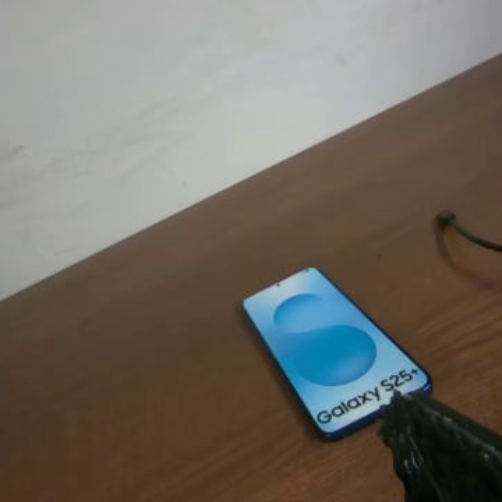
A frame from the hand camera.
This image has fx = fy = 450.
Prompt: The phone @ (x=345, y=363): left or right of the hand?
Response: right

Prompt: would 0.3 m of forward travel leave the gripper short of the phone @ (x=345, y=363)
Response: nope

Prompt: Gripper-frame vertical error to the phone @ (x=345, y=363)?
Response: 0.129 m down

